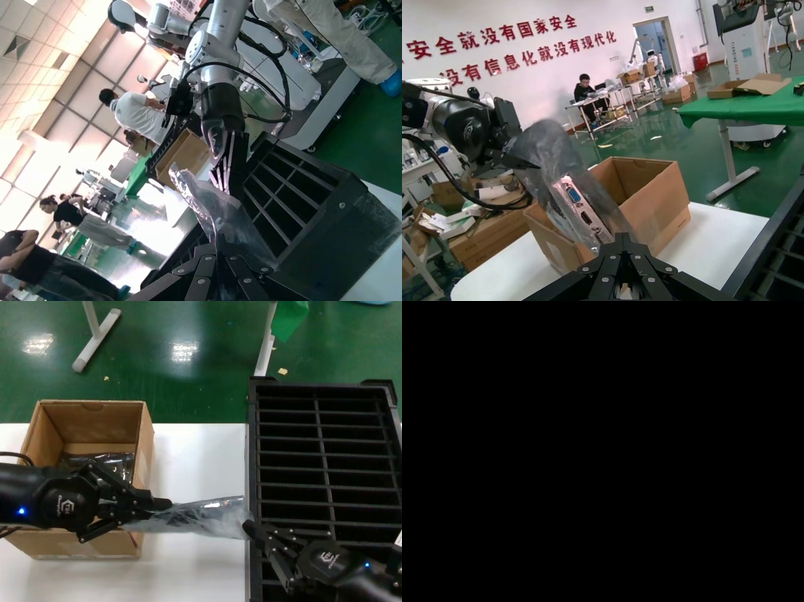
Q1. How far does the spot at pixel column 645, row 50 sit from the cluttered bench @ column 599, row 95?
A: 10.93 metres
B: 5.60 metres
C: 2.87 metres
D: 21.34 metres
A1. C: 2.87 metres

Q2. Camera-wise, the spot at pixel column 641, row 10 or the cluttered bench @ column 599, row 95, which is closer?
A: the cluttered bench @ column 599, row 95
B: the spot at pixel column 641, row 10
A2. A: the cluttered bench @ column 599, row 95

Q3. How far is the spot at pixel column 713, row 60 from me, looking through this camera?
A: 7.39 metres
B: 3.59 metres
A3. A: 7.39 metres

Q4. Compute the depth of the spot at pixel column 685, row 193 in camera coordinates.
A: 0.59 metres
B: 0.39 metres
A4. A: 0.59 metres

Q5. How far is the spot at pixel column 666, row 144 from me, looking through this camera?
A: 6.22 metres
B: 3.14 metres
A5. B: 3.14 metres

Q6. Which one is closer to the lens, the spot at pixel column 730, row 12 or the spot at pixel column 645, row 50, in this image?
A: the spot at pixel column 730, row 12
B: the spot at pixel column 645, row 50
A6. A: the spot at pixel column 730, row 12

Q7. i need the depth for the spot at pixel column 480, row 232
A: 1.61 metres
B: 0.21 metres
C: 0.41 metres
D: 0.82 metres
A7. A: 1.61 metres

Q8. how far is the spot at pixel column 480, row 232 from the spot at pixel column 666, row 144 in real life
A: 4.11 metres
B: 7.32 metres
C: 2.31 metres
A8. C: 2.31 metres

